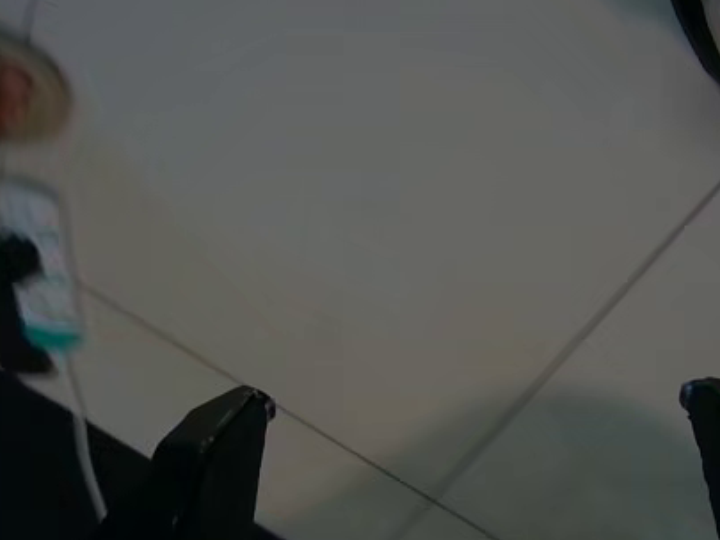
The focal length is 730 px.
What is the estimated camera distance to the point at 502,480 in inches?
31.49

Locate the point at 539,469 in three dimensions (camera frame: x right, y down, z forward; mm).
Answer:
(200, 221, 781)

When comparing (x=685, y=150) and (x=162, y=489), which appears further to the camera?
(x=685, y=150)

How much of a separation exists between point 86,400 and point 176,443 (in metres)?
0.906

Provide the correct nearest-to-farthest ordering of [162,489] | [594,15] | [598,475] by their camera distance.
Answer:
[162,489] < [594,15] < [598,475]

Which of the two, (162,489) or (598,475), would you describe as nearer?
(162,489)

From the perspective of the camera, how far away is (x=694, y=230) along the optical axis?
23.57 inches

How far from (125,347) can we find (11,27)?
0.356 meters

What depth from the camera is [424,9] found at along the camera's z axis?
1.918 feet

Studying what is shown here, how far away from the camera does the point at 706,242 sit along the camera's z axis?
600mm

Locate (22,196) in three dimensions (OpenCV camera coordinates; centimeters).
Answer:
(-34.9, -7.6, 78.1)

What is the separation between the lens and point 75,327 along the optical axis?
855 mm

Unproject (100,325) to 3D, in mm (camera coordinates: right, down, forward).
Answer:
(-299, 65, 860)

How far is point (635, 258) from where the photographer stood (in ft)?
2.056

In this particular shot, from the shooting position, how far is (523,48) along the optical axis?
0.574m

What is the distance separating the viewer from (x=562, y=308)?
674 millimetres

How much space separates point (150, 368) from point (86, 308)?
3.92 inches

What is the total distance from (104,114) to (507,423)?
1.694 ft

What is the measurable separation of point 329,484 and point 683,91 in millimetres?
584

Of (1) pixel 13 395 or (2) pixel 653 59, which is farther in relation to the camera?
(1) pixel 13 395

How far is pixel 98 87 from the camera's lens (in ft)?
2.350

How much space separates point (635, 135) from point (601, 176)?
4.3cm

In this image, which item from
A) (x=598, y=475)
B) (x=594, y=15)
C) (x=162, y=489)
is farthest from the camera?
(x=598, y=475)
